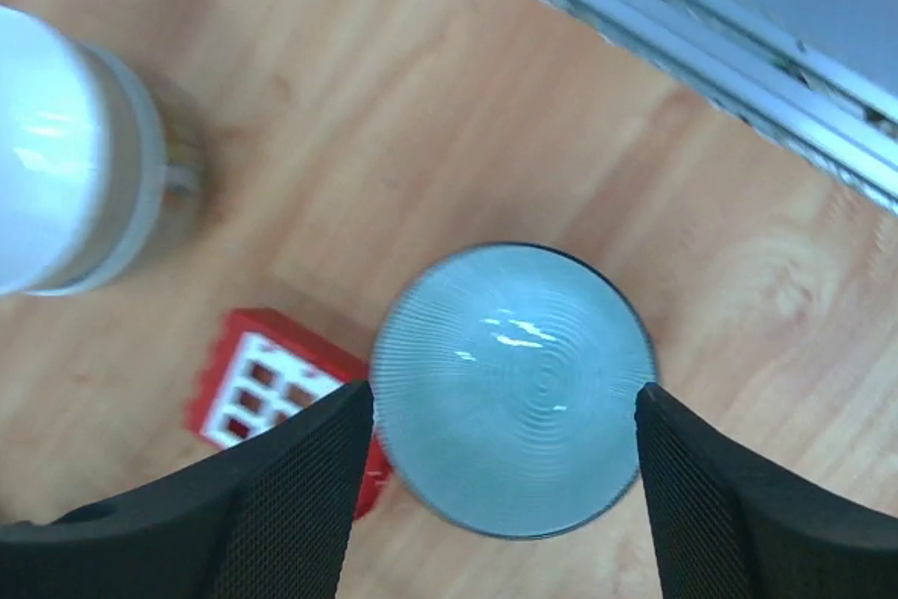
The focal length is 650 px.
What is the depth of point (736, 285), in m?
0.284
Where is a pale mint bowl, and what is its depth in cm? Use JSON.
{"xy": [514, 464], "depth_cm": 24.8}
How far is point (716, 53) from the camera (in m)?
0.312
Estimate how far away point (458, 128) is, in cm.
31.2
